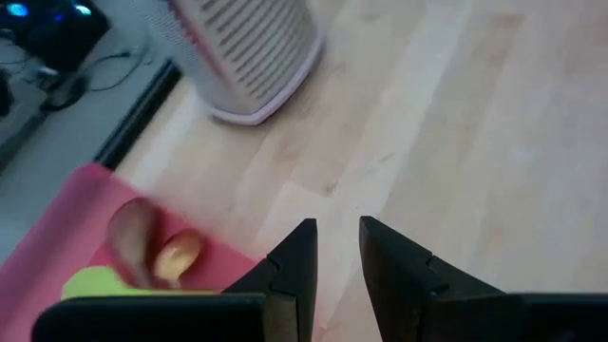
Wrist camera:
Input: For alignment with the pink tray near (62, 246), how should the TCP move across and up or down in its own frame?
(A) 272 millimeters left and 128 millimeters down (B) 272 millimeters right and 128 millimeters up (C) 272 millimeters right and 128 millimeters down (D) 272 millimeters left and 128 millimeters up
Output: A
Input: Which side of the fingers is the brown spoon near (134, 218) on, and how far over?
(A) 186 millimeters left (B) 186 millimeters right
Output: A
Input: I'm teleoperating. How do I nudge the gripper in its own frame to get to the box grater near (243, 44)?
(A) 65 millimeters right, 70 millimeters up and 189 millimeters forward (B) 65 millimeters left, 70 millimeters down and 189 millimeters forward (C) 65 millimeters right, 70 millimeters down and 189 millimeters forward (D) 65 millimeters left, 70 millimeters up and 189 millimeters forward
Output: D
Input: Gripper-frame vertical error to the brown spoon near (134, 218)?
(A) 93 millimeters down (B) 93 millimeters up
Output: A
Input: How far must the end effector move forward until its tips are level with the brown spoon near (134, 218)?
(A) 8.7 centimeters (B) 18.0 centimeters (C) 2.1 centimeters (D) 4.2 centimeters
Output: B
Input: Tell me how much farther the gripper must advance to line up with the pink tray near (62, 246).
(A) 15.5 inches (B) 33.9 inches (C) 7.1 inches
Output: C
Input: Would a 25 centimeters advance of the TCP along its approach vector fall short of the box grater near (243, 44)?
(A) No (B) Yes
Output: A
